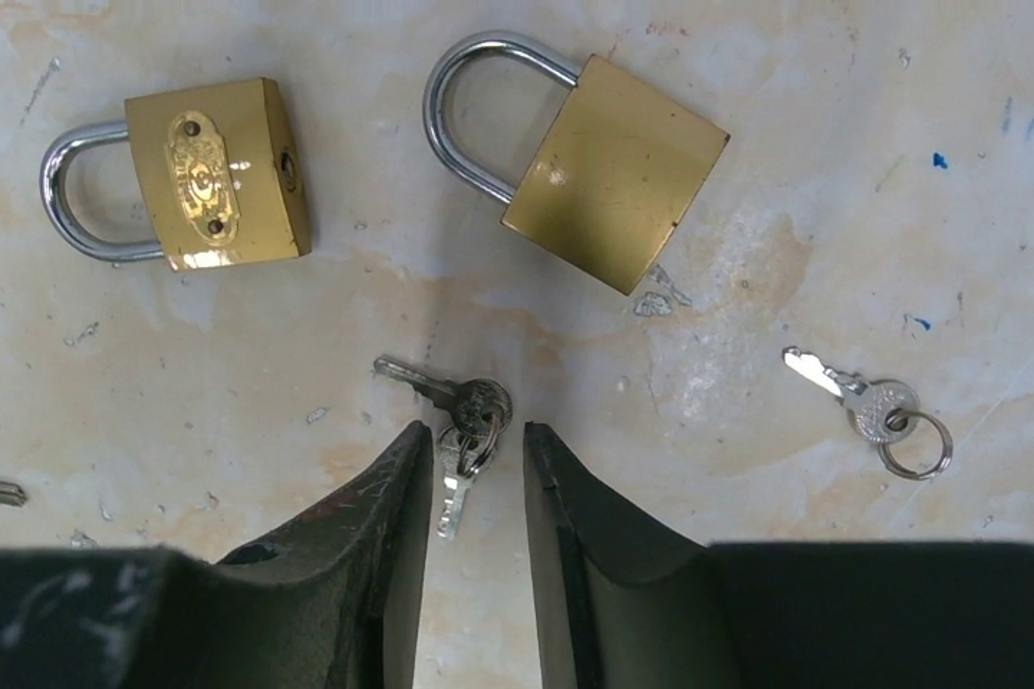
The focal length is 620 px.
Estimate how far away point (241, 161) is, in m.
0.127
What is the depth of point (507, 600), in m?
0.167
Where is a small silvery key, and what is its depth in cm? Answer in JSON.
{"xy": [879, 402], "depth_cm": 14.1}
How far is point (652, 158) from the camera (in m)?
0.120
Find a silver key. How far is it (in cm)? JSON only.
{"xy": [464, 458], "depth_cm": 15.5}
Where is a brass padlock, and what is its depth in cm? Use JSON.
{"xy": [629, 150], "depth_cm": 11.9}
